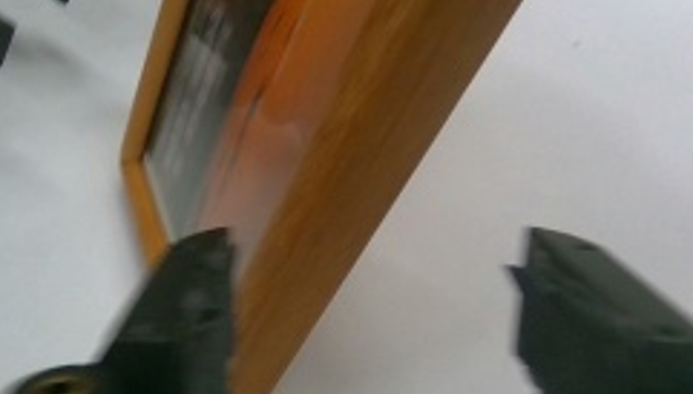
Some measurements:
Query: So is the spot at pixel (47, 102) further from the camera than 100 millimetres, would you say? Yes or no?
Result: Yes
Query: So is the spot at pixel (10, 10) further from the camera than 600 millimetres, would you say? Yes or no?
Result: No
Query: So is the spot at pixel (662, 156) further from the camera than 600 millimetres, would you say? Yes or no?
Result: No
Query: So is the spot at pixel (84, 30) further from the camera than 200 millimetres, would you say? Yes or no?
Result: Yes
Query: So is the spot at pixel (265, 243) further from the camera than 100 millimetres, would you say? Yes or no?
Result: Yes
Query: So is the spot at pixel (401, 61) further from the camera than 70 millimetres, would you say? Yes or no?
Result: Yes
